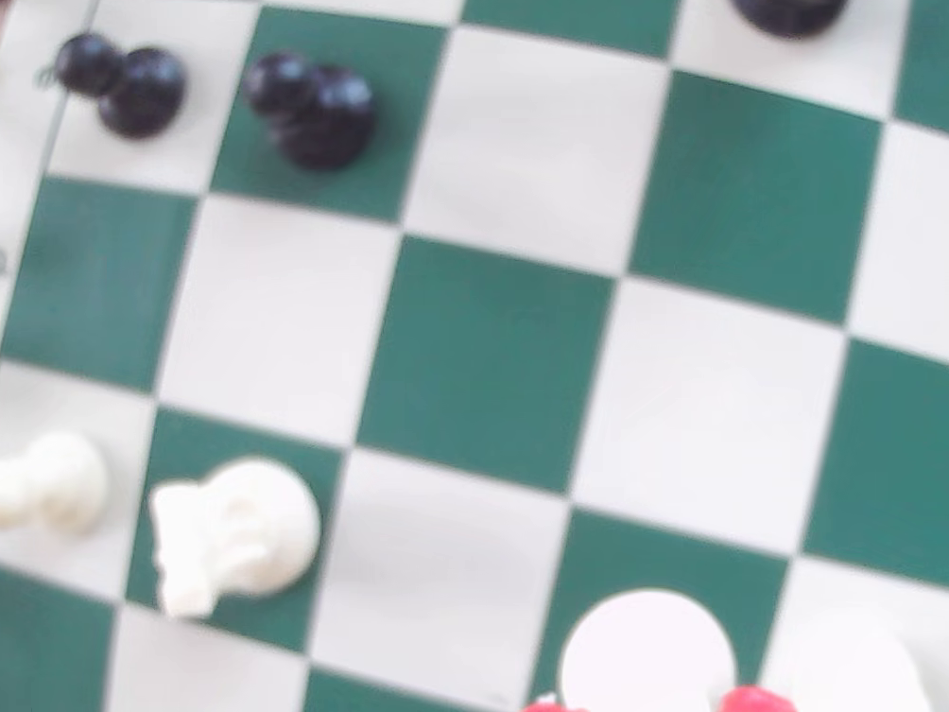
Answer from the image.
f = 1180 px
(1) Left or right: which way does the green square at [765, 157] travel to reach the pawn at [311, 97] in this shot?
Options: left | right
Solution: left
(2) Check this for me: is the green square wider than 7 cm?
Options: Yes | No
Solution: No
